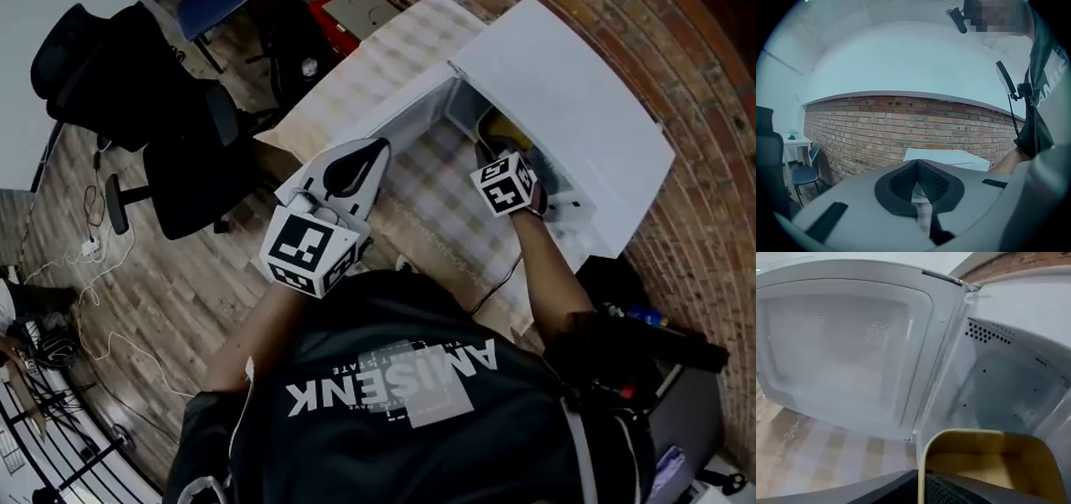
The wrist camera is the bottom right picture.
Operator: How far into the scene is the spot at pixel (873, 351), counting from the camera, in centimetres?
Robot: 21.4 cm
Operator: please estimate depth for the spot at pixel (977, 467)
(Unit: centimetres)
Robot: 11.4 cm
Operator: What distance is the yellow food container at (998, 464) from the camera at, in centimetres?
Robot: 11.2 cm
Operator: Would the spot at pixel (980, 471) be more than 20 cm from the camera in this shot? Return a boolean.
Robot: false
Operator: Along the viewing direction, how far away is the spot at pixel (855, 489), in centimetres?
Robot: 6.2 cm
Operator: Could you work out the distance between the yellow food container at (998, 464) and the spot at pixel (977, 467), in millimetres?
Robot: 27 mm
